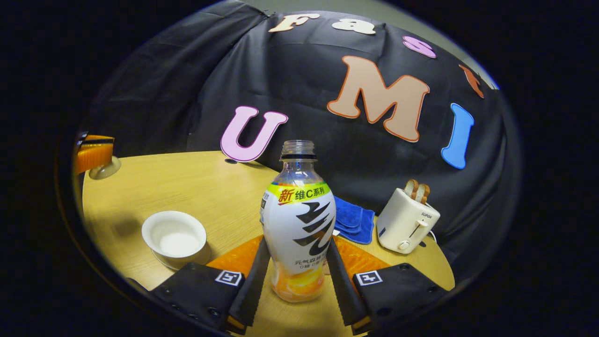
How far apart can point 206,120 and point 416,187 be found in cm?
98.6

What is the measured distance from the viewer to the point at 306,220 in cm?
9.4

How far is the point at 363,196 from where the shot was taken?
59.9cm

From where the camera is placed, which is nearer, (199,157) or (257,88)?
(199,157)

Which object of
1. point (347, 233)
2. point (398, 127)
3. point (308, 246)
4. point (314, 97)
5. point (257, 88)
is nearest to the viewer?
point (308, 246)

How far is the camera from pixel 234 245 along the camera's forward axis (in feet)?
0.735

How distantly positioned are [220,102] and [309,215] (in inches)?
33.33

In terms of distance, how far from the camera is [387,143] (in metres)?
0.510

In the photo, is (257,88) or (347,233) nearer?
(347,233)

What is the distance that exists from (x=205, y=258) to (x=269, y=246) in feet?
0.451

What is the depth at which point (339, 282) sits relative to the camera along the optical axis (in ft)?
0.243

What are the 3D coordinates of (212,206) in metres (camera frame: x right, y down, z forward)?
(-0.213, 0.093, 0.309)

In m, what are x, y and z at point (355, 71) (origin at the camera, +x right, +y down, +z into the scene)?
(0.221, -0.451, 0.428)

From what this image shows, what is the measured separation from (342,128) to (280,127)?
0.936 feet

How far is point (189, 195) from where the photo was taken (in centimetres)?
30.4

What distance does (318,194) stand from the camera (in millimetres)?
102

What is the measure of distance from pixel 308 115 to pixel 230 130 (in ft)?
1.326

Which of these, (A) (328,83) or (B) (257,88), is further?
(B) (257,88)

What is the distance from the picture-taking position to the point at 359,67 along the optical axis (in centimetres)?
41.5

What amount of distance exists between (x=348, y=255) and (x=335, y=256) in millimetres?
12

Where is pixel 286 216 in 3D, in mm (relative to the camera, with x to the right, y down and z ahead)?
(-9, 34, 95)

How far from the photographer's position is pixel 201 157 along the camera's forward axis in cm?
58.2

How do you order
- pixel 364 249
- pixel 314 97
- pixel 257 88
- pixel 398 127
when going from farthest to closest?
1. pixel 257 88
2. pixel 314 97
3. pixel 398 127
4. pixel 364 249
